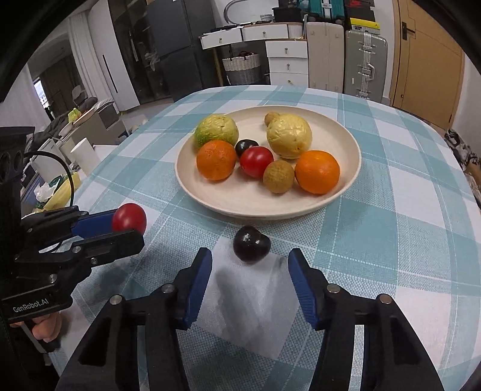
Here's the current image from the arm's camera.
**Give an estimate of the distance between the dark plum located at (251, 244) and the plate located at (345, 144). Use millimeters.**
Roughly 153 mm.

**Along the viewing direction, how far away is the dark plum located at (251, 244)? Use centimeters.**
Close to 11.9 cm.

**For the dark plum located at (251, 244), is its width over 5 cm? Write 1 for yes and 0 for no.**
0

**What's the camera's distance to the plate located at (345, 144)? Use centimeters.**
17.7 cm, roughly.

